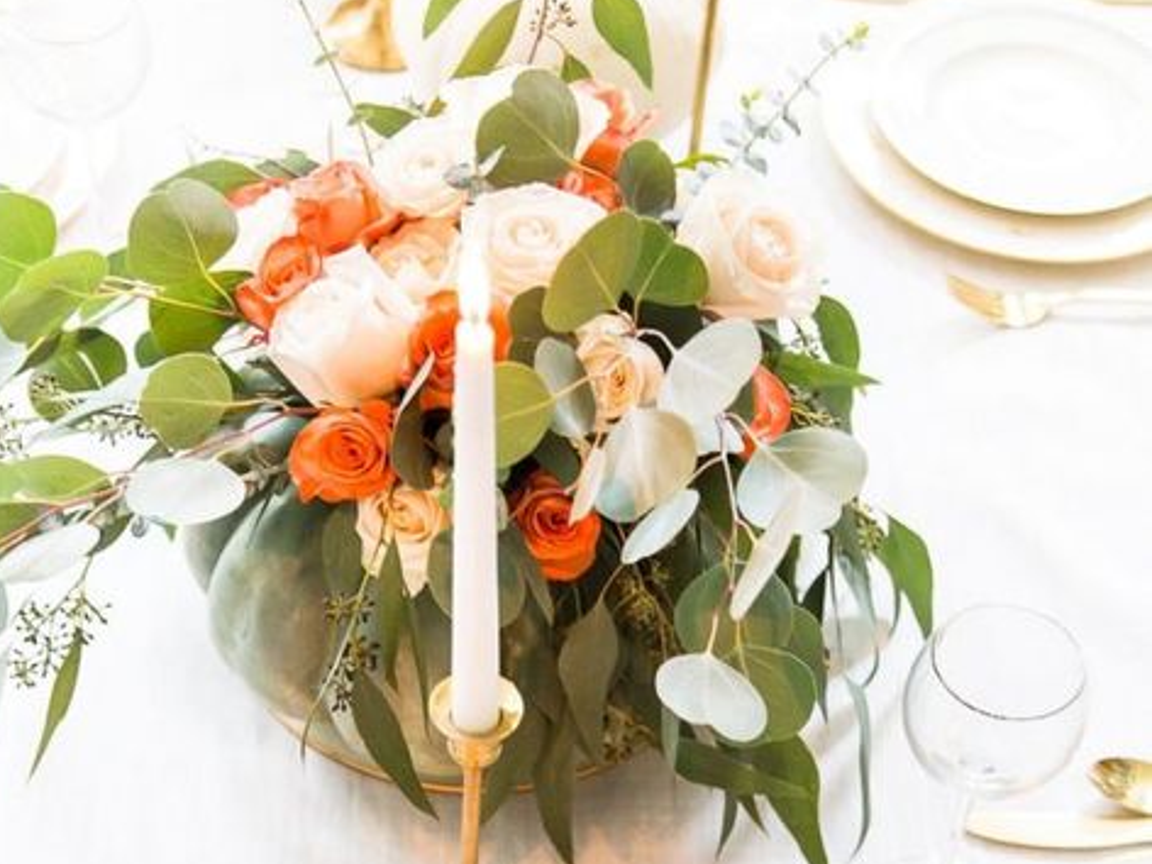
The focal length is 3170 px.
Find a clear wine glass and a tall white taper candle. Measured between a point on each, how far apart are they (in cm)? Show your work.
Clear wine glass: pixel (979, 750), depth: about 134.2 cm
Tall white taper candle: pixel (474, 494), depth: about 114.4 cm
Offset across the image: about 23.5 cm
Depth offset = 134.2 - 114.4 = 19.8 cm
Straight-line distance = sqrt(offset across the image^2 + depth offset^2) = sqrt(23.5^2 + 19.8^2) = 30.7 cm
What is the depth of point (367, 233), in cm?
135.4
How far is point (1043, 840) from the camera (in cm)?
147.4
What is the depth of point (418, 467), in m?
1.321
